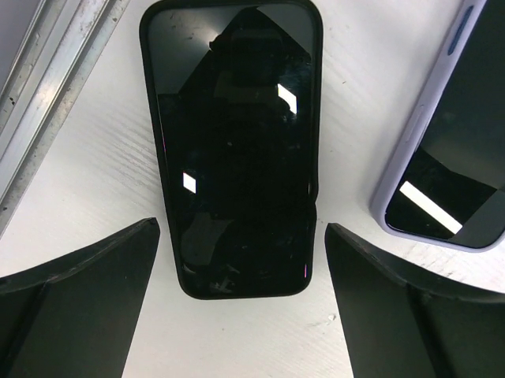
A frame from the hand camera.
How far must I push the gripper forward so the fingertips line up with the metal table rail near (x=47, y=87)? 4.7 cm.
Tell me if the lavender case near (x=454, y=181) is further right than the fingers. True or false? True.
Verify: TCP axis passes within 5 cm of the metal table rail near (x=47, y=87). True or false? False.
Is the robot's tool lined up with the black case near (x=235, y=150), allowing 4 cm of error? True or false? True.
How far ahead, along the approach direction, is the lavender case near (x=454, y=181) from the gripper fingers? 2.1 cm.
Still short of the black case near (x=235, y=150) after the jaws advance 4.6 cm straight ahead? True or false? False.
